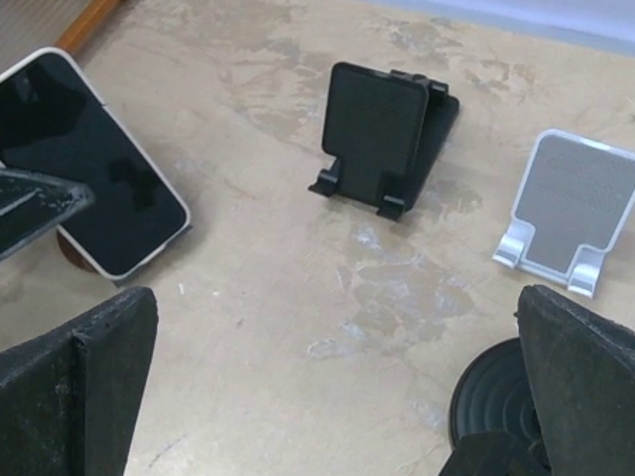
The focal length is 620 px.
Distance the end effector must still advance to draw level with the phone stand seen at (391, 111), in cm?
23.5 centimeters
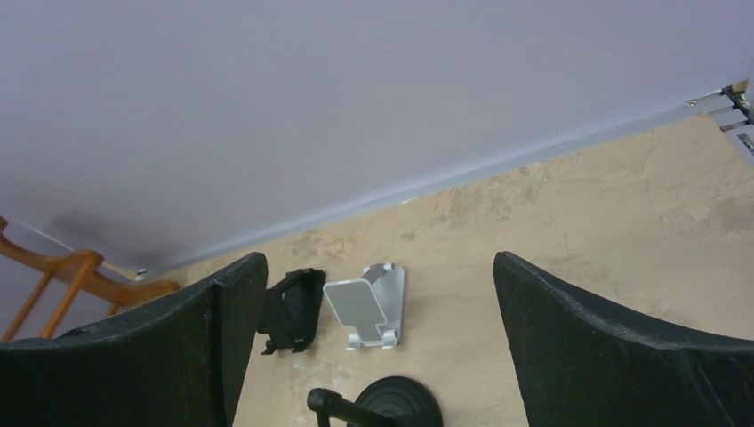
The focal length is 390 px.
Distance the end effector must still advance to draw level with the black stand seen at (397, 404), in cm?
2.4 centimeters
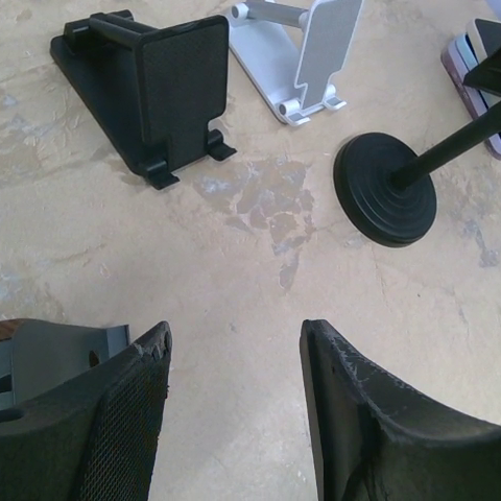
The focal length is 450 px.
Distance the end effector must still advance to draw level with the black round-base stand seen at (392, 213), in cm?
21.3 centimeters
